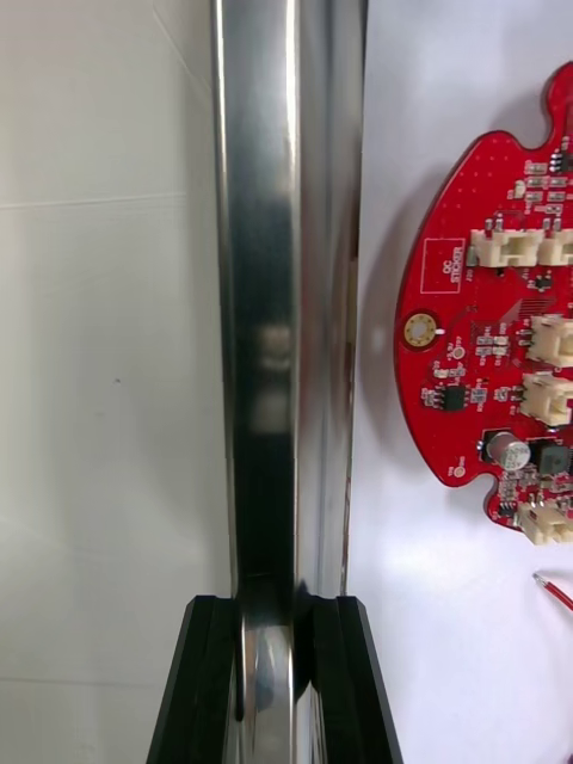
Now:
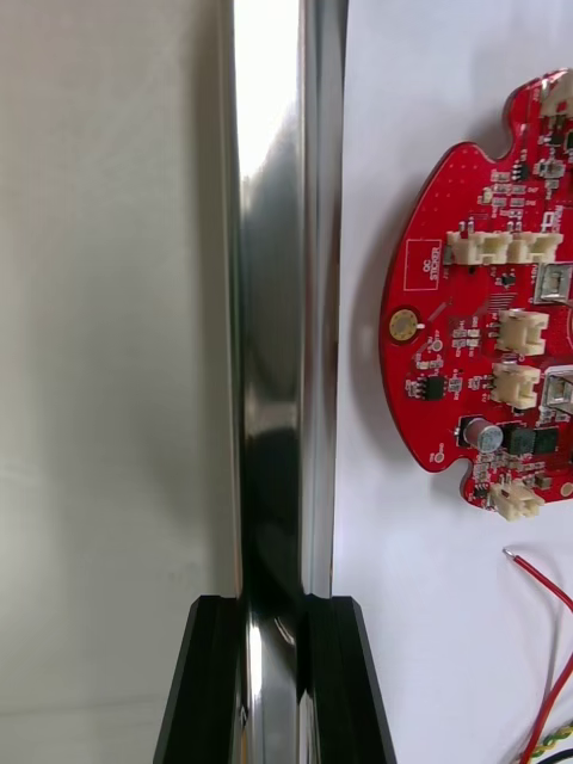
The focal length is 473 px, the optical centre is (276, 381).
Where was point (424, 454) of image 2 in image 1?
moved
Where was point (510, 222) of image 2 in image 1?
moved
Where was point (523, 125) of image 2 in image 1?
moved
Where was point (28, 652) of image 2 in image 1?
out of view
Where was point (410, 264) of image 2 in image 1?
moved
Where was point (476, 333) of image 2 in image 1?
moved
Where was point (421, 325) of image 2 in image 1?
moved
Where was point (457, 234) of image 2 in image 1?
moved
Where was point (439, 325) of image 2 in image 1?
moved
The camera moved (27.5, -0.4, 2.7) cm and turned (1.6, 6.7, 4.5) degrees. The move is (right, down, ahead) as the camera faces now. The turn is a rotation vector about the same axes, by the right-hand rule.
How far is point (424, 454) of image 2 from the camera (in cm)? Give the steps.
In image 1: it moved, so can't triangulate
Depth by eye ≈ 11.6 cm
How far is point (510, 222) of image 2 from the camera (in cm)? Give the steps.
In image 1: it moved, so can't triangulate
Depth by eye ≈ 10.4 cm
